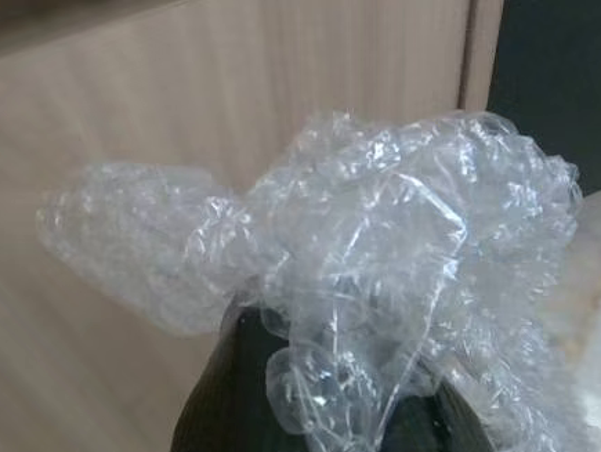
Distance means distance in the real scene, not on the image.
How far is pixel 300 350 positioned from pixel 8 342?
32.5cm

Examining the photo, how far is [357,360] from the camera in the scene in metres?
0.068

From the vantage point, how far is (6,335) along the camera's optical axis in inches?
12.92

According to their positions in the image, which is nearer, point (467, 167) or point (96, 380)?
point (467, 167)

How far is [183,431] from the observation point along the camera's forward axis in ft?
0.207

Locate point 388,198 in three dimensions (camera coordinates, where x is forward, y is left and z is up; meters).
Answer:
(0.093, -0.014, 0.004)

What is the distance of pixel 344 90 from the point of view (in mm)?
319

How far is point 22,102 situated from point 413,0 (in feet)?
0.653

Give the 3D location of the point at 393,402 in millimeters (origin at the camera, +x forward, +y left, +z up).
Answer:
(66, -11, -21)

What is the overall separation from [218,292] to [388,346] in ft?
0.100

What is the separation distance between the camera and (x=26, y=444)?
409 millimetres

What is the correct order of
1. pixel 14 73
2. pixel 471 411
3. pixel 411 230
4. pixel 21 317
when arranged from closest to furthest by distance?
pixel 471 411, pixel 411 230, pixel 14 73, pixel 21 317

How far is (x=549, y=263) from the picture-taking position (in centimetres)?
11.1

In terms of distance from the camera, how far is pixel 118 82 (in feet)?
0.842

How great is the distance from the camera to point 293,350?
2.64 inches

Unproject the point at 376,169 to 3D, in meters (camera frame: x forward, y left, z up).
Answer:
(0.099, -0.013, 0.010)

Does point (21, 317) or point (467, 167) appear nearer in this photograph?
point (467, 167)

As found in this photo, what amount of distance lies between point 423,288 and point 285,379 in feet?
0.091

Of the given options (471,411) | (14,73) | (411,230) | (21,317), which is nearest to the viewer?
(471,411)

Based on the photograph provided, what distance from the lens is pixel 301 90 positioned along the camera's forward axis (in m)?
0.305

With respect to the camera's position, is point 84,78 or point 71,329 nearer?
point 84,78

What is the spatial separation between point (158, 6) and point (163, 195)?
16.6cm
